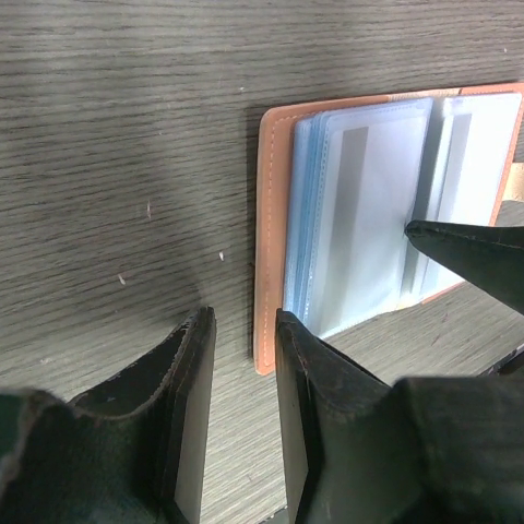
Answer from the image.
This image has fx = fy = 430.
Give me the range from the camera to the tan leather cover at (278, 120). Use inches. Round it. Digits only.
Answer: 5
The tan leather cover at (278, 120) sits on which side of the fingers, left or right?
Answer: right
